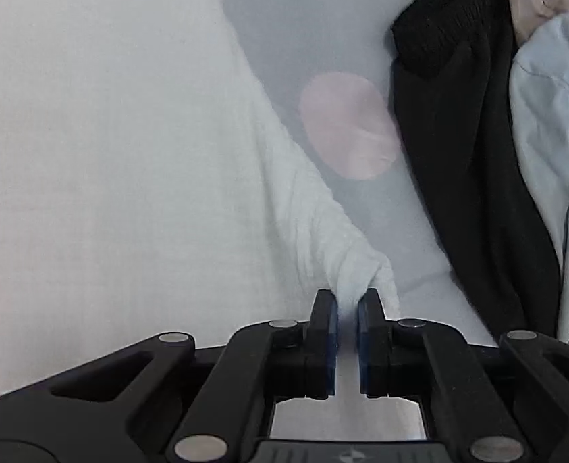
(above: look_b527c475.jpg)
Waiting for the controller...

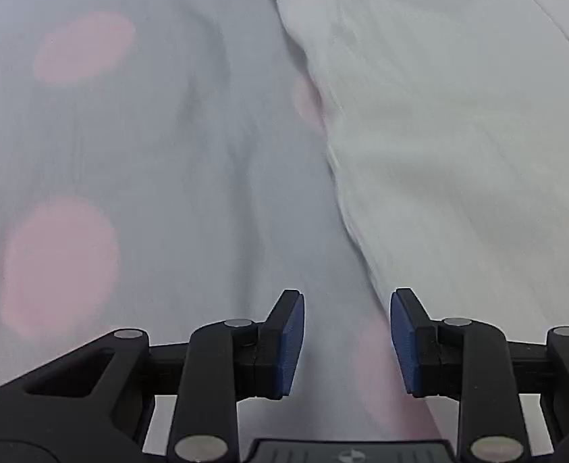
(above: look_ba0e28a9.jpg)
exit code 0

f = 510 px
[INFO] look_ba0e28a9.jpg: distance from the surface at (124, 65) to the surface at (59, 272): 13.6 centimeters
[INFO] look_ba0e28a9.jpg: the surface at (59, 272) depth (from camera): 22.4 centimeters
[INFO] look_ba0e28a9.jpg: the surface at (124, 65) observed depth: 28.8 centimeters
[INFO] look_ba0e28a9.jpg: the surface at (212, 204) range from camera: 24.0 centimeters
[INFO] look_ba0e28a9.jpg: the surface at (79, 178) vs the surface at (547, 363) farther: the surface at (79, 178)
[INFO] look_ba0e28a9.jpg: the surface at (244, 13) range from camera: 30.9 centimeters
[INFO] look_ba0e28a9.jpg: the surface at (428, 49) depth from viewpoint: 29.2 centimeters
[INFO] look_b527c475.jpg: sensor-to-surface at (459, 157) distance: 30.9 centimeters
